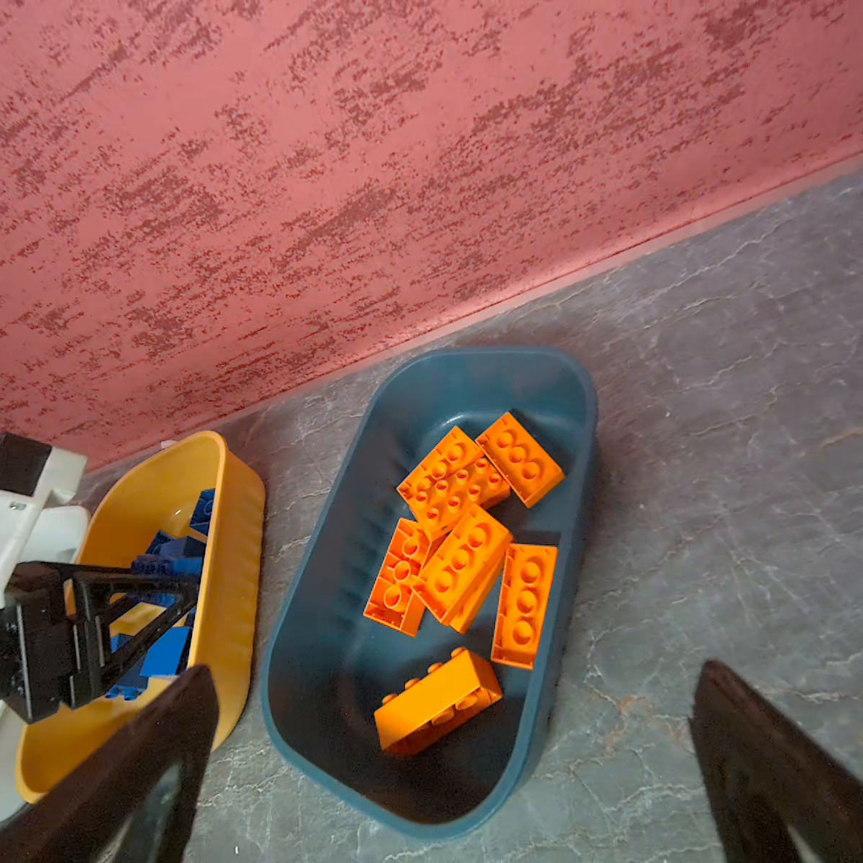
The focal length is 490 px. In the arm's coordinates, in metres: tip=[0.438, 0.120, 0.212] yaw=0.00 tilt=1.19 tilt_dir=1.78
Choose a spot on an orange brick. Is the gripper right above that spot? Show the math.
Orange brick: pixel (529, 567)
Spot straight below the gripper: (635, 770)
Gap right in the image ≈ -0.037 m
Gap up in the image ≈ 0.096 m
Image right, in the arm's axes = (cos(yaw), sin(yaw)) = (cos(0.00), sin(0.00)) = (1.000, 0.000)
Image up, in the arm's axes = (-sin(yaw), cos(yaw)) = (0.000, 1.000)
Move = gap right × image right + gap up × image up = -0.037 × (1.000, 0.000) + 0.096 × (0.000, 1.000) = (-0.037, 0.096) m
New position = tip + move = (0.438, 0.120) + (-0.037, 0.096) = (0.401, 0.216) m
Distance to move = √((-0.037)² + 0.096²) = 0.103 m
Lined up (within 0.02 m)? 0.103 ≥ 0.02, so no
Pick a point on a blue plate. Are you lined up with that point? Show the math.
Blue plate: pixel (337, 660)
Spot straight below the gripper: (635, 770)
Gap right in the image ≈ -0.173 m
Gap up in the image ≈ 0.063 m
Image right, in the arm's axes = (cos(yaw), sin(yaw)) = (cos(0.00), sin(0.00)) = (1.000, 0.000)
Image up, in the arm's axes = (-sin(yaw), cos(yaw)) = (0.000, 1.000)
Move = gap right × image right + gap up × image up = -0.173 × (1.000, 0.000) + 0.063 × (0.000, 1.000) = (-0.173, 0.063) m
New position = tip + move = (0.438, 0.120) + (-0.173, 0.063) = (0.265, 0.183) m
Distance to move = √((-0.173)² + 0.063²) = 0.184 m
Lined up (within 0.02 m)? 0.184 ≥ 0.02, so no
